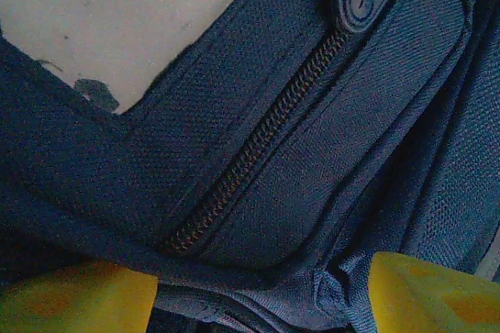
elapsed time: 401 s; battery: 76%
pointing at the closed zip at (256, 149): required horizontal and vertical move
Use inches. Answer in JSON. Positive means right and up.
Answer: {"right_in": -0.1, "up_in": 1.2}
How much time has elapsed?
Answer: 401 s
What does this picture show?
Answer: A close view of a dark blue fabric item with a zip, lying on a pale surface, with two yellow gripper fingers at the bottom corners.
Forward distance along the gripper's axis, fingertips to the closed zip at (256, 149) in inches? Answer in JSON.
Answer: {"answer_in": 0.4}
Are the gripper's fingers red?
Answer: No, they're yellow.
